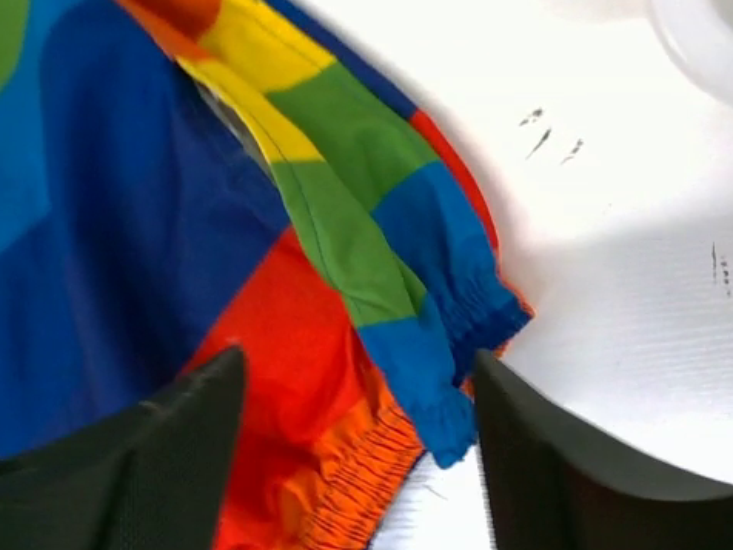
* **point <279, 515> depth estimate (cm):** 27.2
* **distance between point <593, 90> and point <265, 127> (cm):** 14.0
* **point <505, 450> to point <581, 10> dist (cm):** 21.5
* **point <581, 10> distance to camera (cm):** 25.5
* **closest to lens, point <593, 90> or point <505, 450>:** point <505, 450>
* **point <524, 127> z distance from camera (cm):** 26.6
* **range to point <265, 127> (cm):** 22.4
